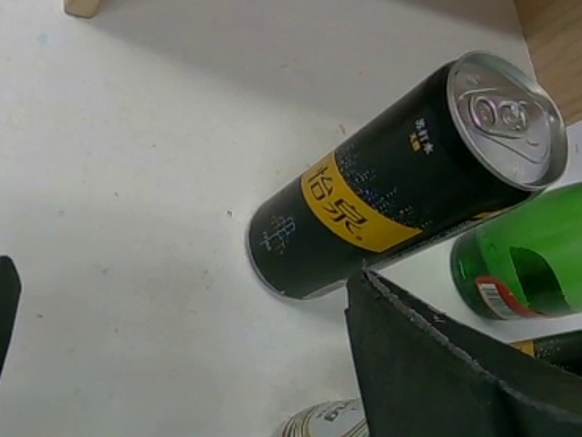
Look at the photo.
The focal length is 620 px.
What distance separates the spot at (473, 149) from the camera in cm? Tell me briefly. The camera is separated from the spot at (473, 149) by 20.9 centimetres.
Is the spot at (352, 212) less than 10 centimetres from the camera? Nope.
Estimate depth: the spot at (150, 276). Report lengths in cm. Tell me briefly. The spot at (150, 276) sits 28.6 centimetres from the camera.
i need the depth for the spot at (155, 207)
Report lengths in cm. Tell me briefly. The range from the camera to the spot at (155, 207) is 29.9 centimetres.
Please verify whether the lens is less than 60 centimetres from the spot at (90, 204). Yep.
